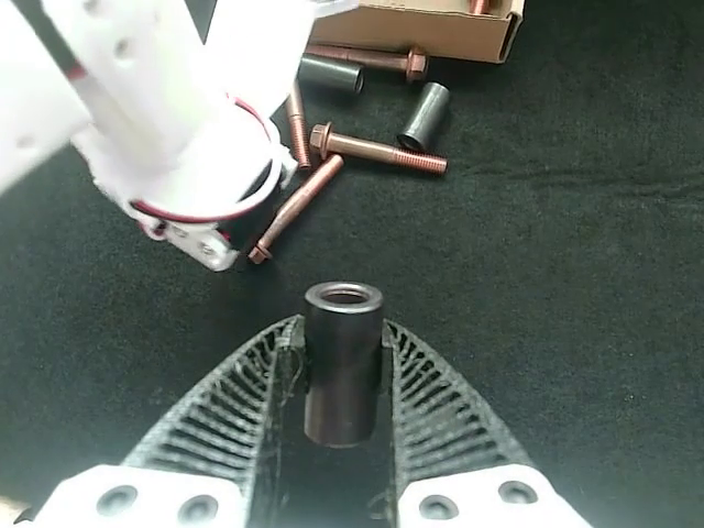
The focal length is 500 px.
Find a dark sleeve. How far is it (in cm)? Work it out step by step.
Position in the image: (343, 373)
Edge pixels: (308, 364), (382, 364)
Apparent size = 382 - 308 = 74 px
Physical size ~ 1.8 cm
Depth = focal length * physical size / apparent size = 500 * 1.8 / 74 = 12.2 cm
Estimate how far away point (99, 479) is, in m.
0.076
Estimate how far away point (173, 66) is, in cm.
13.3
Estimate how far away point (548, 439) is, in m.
0.236
